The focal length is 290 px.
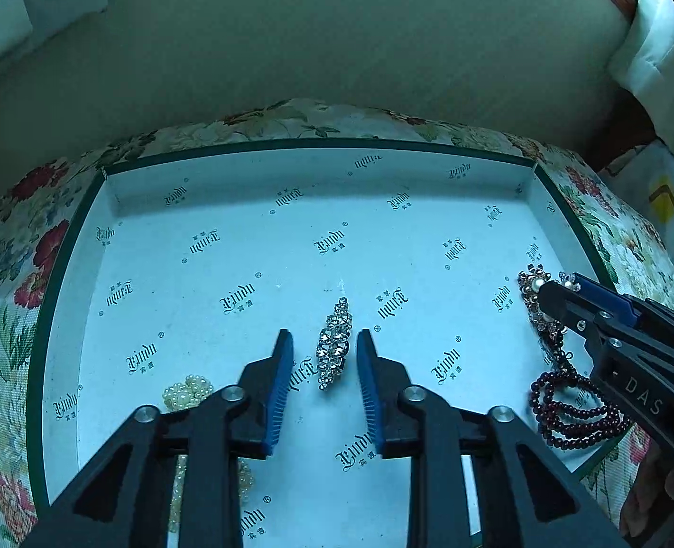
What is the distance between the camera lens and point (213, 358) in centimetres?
12.3

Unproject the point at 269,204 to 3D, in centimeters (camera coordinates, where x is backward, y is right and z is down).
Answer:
(-17.5, -4.2, -4.3)

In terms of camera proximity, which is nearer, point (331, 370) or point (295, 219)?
point (331, 370)

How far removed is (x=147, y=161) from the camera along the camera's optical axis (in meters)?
0.147

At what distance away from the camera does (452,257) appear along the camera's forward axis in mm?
169

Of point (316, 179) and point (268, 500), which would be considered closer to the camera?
point (268, 500)

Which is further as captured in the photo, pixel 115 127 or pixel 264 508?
pixel 115 127

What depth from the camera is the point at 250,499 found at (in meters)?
0.092

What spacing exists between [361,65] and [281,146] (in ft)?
0.785

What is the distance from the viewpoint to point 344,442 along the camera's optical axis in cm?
11.1

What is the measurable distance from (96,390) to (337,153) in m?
0.194

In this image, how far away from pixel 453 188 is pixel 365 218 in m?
0.080

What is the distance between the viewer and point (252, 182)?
0.173 m

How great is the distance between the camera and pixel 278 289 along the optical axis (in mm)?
146

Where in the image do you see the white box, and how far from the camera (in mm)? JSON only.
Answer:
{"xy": [211, 169], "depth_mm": 160}

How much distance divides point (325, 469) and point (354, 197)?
0.157 m

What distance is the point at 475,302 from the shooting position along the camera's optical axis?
0.507 ft

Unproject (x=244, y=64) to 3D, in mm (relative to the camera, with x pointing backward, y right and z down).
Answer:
(-259, -103, -239)
